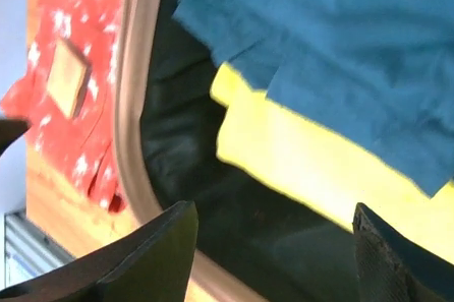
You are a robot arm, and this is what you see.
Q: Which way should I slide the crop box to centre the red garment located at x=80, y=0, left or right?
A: left
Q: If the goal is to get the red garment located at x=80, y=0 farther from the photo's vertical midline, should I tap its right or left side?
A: right
